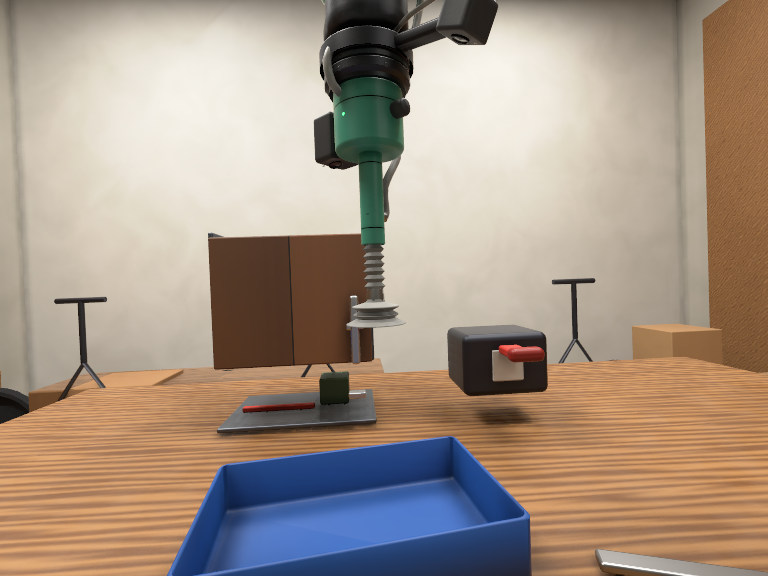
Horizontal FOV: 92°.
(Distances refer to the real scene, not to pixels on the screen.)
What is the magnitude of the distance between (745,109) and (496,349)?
2.742 meters

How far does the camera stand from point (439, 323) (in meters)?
2.624

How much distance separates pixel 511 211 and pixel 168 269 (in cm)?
239.0

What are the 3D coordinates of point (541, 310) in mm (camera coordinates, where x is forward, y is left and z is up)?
(2675, -1131, -162)

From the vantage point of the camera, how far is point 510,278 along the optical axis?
2.656 metres

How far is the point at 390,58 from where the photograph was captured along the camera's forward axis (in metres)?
0.256

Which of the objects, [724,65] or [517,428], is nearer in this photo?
[517,428]

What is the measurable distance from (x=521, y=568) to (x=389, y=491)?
16.5cm

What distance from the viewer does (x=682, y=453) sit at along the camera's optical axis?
0.489m

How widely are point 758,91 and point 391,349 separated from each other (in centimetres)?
261.7

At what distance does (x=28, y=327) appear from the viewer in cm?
243.2

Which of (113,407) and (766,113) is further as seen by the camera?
(766,113)

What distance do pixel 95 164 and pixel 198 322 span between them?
1230 mm

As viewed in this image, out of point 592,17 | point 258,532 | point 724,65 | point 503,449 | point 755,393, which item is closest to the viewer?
point 258,532

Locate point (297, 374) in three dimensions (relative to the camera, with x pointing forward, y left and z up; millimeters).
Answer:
(1798, 417, -417)

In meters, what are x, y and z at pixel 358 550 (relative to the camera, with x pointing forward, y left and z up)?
(0.258, 0.018, -0.182)

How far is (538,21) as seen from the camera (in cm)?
264.6

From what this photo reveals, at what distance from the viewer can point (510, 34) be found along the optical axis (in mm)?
2633

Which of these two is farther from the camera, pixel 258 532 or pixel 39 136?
pixel 39 136

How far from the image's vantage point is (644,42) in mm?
2704

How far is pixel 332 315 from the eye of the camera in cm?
60.2

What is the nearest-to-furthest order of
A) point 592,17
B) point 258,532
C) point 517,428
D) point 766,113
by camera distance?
point 258,532 → point 517,428 → point 766,113 → point 592,17

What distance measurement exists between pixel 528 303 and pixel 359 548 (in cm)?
262.9
